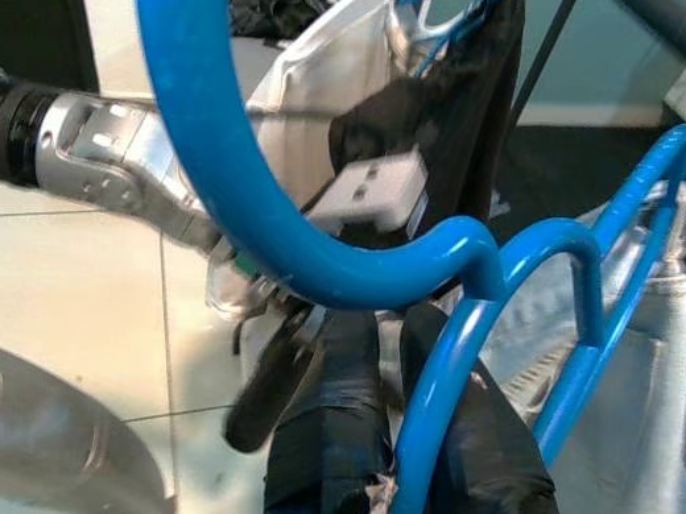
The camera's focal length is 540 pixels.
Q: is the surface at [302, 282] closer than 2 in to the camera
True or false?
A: false
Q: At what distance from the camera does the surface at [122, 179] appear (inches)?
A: 10.9 in
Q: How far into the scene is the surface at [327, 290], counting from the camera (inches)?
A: 2.4 in
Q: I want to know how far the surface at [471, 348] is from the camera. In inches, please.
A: 2.8 in
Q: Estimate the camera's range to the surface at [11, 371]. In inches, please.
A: 14.2 in
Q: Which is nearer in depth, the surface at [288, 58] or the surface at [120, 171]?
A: the surface at [120, 171]
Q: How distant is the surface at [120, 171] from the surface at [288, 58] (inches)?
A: 9.6 in
